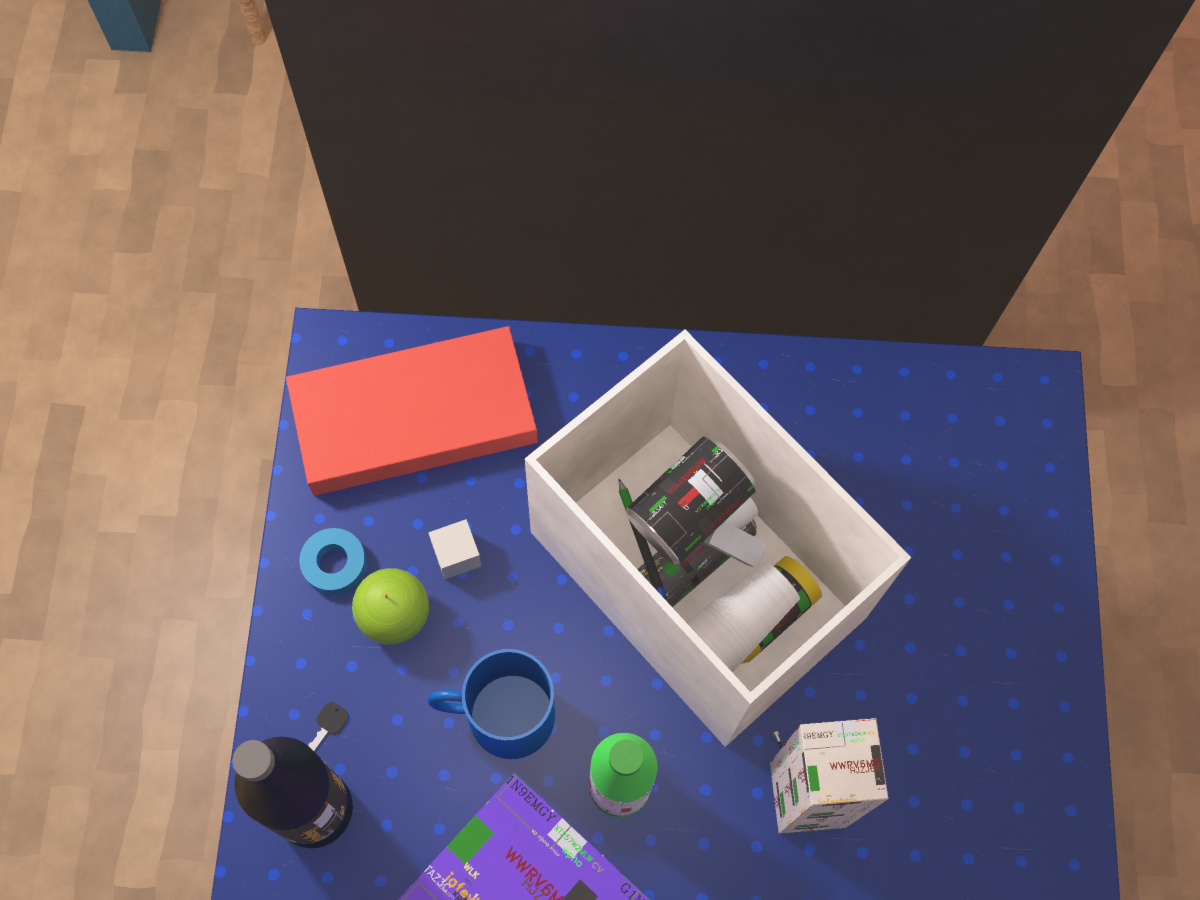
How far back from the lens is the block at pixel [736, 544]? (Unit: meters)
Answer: Roughly 1.43 m
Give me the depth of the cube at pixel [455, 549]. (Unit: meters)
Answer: Roughly 1.49 m
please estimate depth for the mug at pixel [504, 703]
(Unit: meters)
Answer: Roughly 1.48 m
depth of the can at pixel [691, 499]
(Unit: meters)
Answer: Roughly 1.37 m
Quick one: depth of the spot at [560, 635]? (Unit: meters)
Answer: Roughly 1.51 m
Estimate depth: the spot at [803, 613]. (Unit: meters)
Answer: Roughly 1.49 m
